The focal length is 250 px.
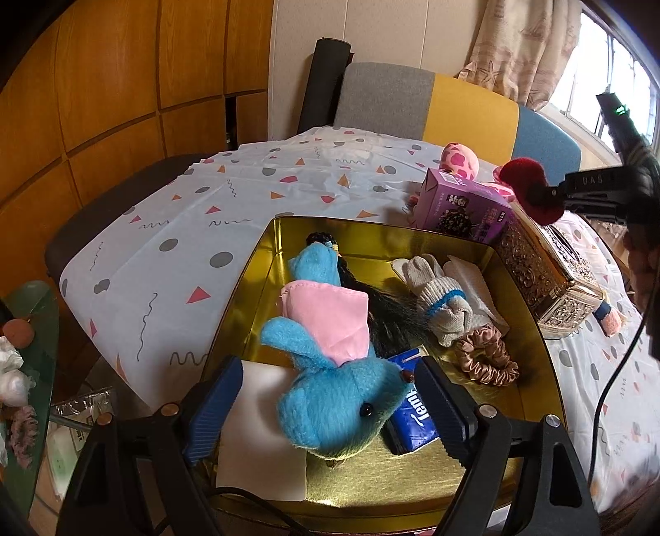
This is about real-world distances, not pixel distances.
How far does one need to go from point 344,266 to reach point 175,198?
39.8 cm

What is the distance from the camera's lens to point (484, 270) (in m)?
0.285

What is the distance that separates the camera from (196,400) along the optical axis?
0.239 feet

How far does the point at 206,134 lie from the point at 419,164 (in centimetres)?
88.0

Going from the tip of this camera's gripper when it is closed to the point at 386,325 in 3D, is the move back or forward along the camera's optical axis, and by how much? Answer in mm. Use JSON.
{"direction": "forward", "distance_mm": 66}

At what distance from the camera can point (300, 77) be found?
1.018 metres

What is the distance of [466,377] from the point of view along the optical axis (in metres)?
0.205

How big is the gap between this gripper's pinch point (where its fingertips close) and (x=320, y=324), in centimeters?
2.3

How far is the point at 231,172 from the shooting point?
1.592 feet

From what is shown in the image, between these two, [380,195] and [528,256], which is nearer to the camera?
[528,256]

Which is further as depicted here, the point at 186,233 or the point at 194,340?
the point at 186,233

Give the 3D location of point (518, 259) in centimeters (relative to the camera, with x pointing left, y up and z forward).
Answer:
(-24.3, 3.6, 25.4)

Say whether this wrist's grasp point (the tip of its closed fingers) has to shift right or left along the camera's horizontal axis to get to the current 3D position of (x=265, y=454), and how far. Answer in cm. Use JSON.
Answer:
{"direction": "left", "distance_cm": 4.0}

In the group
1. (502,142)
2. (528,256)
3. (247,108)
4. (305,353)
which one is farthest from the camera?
(247,108)

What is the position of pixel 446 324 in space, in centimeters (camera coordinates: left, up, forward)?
(-10.4, -3.2, 20.4)

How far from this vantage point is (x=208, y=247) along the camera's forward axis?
31.2cm

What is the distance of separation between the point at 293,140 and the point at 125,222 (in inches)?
21.84

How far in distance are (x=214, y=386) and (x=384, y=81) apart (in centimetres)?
115.1

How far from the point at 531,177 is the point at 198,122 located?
43.87 inches

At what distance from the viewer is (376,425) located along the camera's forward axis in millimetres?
121

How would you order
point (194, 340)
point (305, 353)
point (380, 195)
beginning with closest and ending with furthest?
point (305, 353) < point (194, 340) < point (380, 195)

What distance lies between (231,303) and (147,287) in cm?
16.1

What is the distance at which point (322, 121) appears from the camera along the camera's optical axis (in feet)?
3.231

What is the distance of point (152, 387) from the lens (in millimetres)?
177

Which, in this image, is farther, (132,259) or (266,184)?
(266,184)

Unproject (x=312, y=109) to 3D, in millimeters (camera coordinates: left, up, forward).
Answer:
(70, 827, 966)

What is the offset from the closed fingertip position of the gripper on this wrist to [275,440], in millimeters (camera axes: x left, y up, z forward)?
(34, -65, 10)
